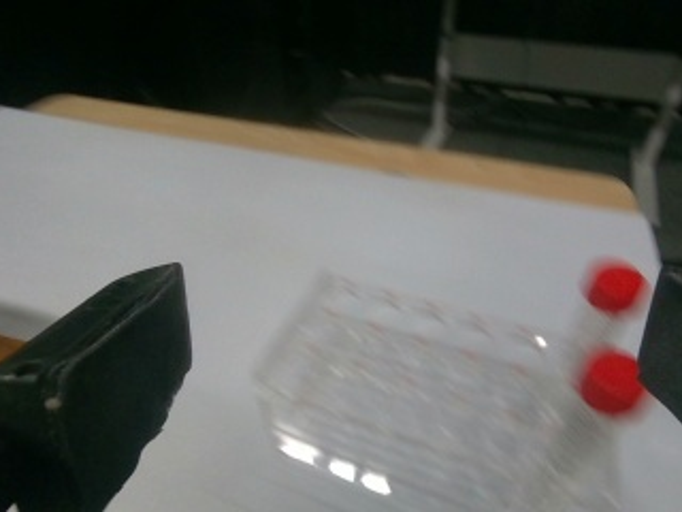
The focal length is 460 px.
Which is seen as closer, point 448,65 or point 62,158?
point 62,158

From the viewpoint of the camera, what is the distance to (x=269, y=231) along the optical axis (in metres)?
0.41

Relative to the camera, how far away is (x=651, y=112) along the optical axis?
1905 millimetres

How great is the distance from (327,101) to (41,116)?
1.50 metres

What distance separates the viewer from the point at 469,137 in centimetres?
180.4

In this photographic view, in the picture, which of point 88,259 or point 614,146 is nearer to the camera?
point 88,259

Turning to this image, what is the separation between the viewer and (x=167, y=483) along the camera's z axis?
0.25 metres

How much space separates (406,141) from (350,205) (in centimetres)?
142.3

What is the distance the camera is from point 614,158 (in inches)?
64.24

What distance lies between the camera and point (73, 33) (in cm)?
140.1

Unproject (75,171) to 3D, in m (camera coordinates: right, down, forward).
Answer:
(-0.282, -0.090, 0.508)

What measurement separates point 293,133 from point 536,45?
1297 mm

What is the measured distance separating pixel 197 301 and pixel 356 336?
126 millimetres

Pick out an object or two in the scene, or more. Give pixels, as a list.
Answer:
- upright red-capped tubes (612, 338)

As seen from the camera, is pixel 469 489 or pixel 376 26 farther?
pixel 376 26

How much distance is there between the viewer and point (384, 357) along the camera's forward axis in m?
0.30

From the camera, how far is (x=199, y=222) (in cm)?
42.8

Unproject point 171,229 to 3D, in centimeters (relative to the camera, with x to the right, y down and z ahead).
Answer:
(-15.1, -2.4, 42.5)
